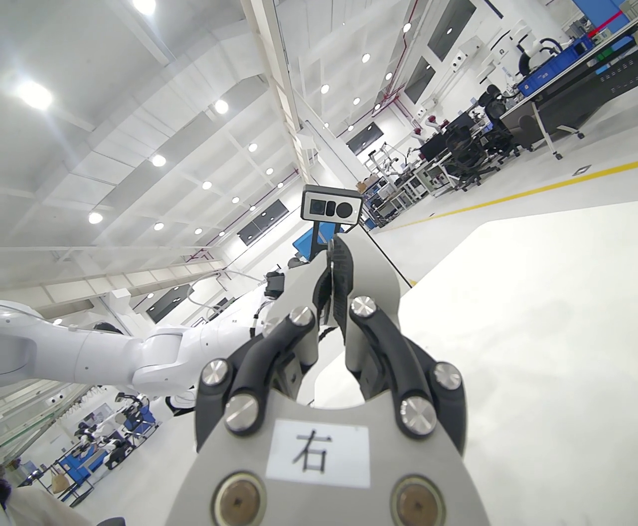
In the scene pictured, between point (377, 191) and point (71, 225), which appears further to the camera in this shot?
point (377, 191)

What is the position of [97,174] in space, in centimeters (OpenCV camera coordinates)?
(-296.6, -98.3, 284.1)

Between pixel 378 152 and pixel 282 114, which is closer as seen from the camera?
pixel 282 114

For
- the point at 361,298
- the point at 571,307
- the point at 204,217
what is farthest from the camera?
the point at 204,217

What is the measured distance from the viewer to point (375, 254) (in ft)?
0.36

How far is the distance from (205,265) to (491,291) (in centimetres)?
662.6

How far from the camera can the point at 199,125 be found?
346.1 cm

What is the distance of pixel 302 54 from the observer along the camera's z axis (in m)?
3.45

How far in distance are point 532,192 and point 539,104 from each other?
919mm

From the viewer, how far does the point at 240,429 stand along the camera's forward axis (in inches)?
2.03

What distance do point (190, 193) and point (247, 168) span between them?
4.432 feet

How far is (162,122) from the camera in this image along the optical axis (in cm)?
290.1

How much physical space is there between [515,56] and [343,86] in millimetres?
3341

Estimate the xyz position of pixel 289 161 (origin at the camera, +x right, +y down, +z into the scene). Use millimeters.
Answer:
(-916, -2314, 6129)

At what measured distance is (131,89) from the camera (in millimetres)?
2557

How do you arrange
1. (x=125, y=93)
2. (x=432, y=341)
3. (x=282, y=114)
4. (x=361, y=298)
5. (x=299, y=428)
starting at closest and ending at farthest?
(x=299, y=428) → (x=361, y=298) → (x=432, y=341) → (x=125, y=93) → (x=282, y=114)

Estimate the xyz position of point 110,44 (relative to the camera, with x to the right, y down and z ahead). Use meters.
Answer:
(-2.161, -2.051, 2.075)

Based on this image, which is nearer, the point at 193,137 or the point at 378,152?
the point at 193,137

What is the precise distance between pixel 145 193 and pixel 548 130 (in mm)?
5318

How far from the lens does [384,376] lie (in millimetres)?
71

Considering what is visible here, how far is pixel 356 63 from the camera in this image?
179.15 inches

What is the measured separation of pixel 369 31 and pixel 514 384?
5.60 meters

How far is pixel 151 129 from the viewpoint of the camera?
2.88 metres
